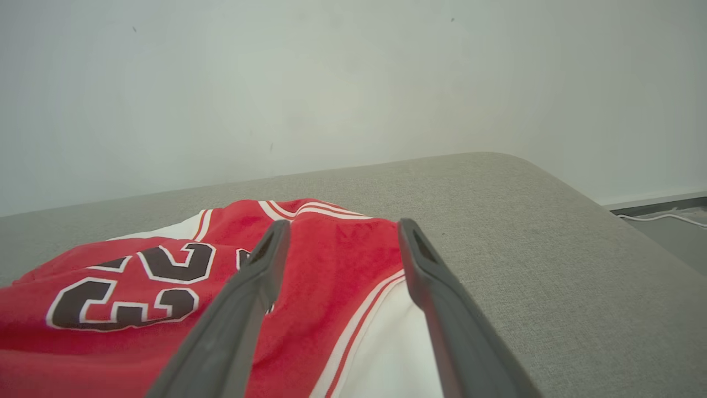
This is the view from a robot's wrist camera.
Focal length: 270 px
The point at (108, 220) appears at a camera distance of 35.6 centimetres.
The distance from the camera to the point at (125, 277) is 18.0 centimetres.
The point at (488, 64) lies at roughly 51.6 centimetres from the camera.
Measured point to point, the point at (125, 277) and the point at (108, 220) are 24.8 centimetres apart.
The point at (294, 190) sits 38.0 centimetres from the camera.
As far as I can tell, the point at (378, 79) is 51.8 centimetres from the camera.
